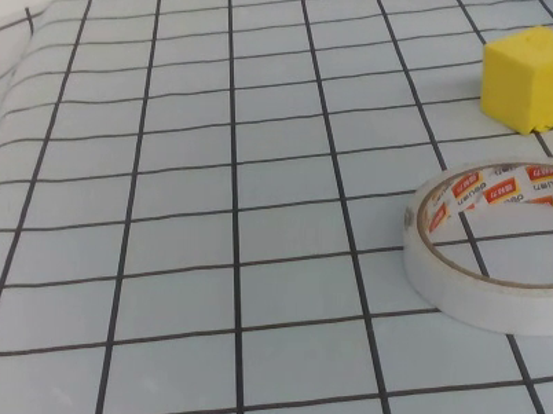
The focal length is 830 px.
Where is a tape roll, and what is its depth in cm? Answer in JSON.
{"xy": [494, 304], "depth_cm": 29.9}
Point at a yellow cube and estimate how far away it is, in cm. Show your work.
Position in the image: (537, 68)
Edge pixels: (533, 130), (538, 27)
Apparent size = √((538 - 533)² + (130 - 27)²) = 103 px
True size ≈ 5.2 cm
Depth = focal length · true size / apparent size = 830 · 5.2 / 103 = 41.9 cm
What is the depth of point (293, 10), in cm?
56.1
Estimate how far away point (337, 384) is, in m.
0.290
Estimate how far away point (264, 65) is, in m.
0.499
